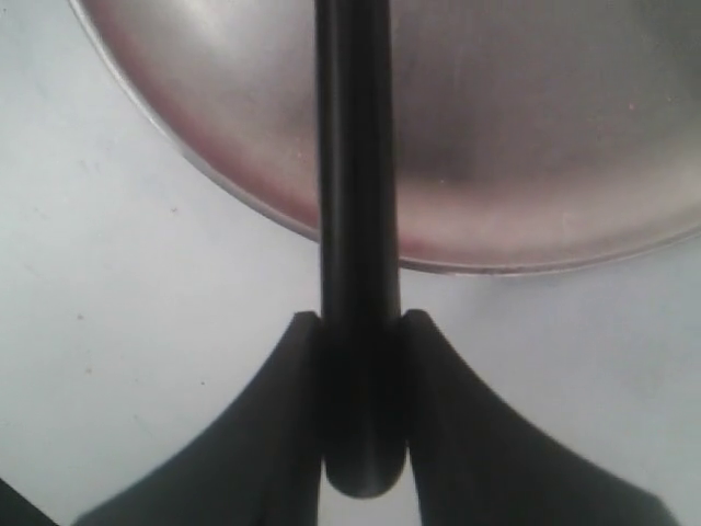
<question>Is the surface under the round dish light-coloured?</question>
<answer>Yes, the surface is a pale whitish grey.</answer>
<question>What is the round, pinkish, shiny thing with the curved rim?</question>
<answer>A shallow dish or pan.</answer>
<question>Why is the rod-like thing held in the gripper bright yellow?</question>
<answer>It's black, not yellow.</answer>
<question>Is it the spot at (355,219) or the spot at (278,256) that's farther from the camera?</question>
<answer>The spot at (278,256).</answer>
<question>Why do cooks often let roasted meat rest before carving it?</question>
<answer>Resting helps the meat hold on to its juices when it is cut.</answer>
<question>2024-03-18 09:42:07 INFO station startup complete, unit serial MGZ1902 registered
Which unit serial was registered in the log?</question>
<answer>The registered unit serial was MGZ1902.</answer>
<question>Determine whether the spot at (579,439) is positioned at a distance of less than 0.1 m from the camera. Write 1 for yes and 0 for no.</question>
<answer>0</answer>
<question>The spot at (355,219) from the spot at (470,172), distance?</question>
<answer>About 0.063 m, straight-line.</answer>
